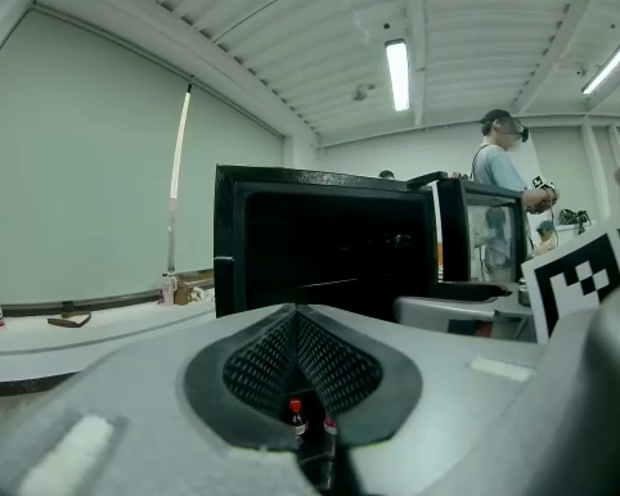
### Compute the depth of pixel column 399, row 150 in camera coordinates.
3.05 metres

### Compute the depth of pixel column 414, row 120 in camera coordinates.
2.66 metres

### Compute the depth of pixel column 374, row 94 in camera coordinates.
2.21 metres

### Compute the depth of pixel column 130, row 199 in camera coordinates.
1.12 metres

